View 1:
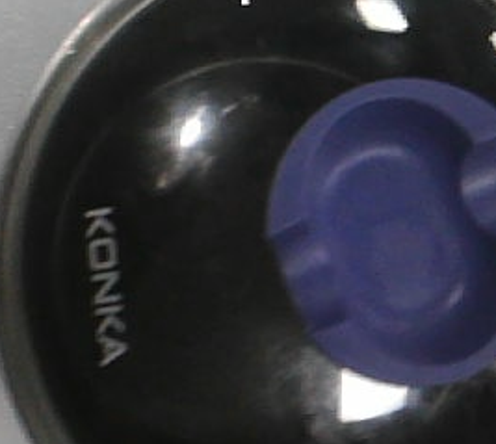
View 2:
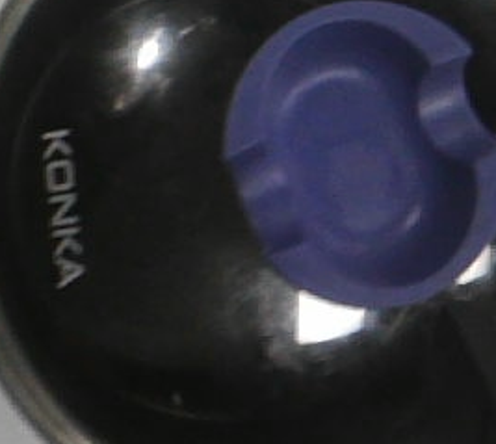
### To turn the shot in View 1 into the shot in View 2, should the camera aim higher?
no

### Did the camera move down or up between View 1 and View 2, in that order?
down

